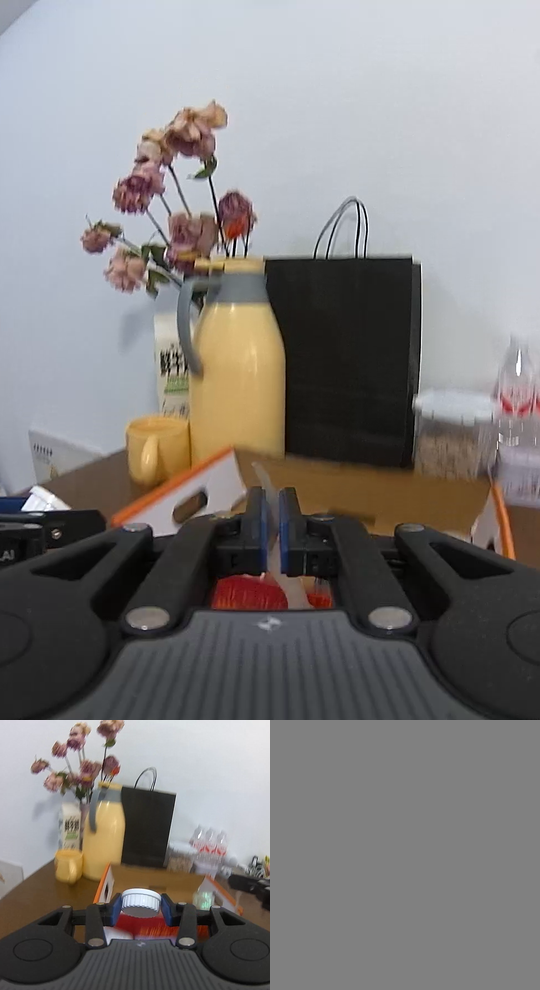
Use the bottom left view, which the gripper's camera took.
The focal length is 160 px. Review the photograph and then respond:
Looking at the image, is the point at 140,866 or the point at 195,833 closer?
the point at 140,866

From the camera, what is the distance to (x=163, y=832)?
0.595 metres

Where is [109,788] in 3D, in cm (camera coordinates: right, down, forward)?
(-8.1, -20.8, 44.6)

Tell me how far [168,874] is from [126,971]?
45.7 centimetres

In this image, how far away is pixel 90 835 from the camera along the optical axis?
0.465 m

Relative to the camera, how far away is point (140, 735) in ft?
1.906

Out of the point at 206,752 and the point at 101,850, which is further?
the point at 206,752

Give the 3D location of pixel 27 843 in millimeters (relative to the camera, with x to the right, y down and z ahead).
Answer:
(-639, -72, 755)

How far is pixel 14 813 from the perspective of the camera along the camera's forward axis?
707mm

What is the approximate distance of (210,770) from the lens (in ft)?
2.012

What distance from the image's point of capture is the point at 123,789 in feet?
1.879

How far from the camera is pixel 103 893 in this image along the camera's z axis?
33.4 cm

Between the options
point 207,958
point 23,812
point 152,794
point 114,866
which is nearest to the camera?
point 207,958

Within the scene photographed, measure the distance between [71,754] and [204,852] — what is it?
2.674 feet

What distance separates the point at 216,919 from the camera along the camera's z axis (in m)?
0.075

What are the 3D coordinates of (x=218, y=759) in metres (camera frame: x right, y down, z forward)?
(0.412, -0.490, 0.589)

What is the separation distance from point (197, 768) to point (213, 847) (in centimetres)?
39.2

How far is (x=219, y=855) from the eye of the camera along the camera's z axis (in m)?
0.673

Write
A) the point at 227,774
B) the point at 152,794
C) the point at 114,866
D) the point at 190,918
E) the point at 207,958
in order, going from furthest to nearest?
1. the point at 227,774
2. the point at 152,794
3. the point at 114,866
4. the point at 190,918
5. the point at 207,958

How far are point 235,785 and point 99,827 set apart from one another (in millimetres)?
707

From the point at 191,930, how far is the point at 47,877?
19.69 inches

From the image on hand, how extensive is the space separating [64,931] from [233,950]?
3.12 inches
